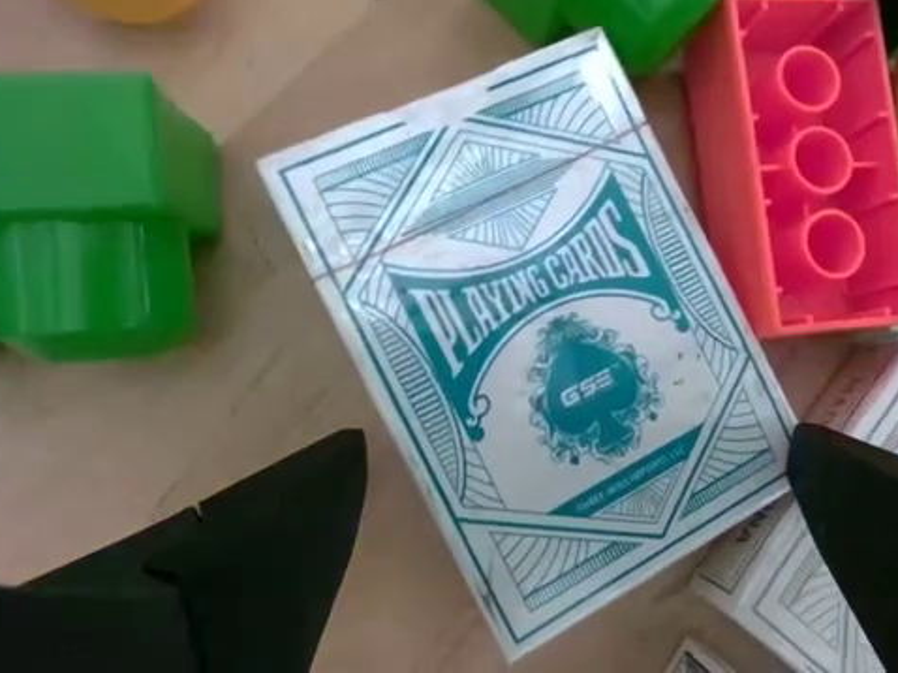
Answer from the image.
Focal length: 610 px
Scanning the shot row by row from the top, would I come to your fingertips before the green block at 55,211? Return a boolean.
False.
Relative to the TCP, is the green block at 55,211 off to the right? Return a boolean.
false
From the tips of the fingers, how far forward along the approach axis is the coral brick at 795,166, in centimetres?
Approx. 2.2 cm.
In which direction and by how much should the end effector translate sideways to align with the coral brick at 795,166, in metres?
My estimate is 0.042 m right.
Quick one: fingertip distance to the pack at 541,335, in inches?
The gap is 0.9 in.
